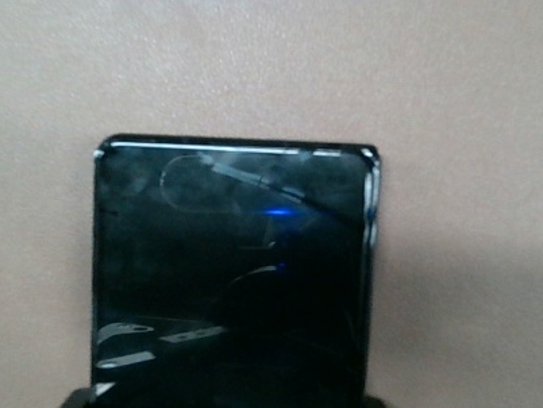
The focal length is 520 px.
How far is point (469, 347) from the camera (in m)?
0.142
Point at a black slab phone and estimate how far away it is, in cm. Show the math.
Location: (233, 245)
Endpoints: (92, 338), (366, 342)
Size in pixels = √((366 − 92)² + (342 − 338)²) = 274 px
Physical size ≈ 7.1 cm
Distance = focal length × physical size ÷ size in pixels = 520 × 7.1 ÷ 274 = 13.5 cm
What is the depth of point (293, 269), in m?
0.129
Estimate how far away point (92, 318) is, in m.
0.137
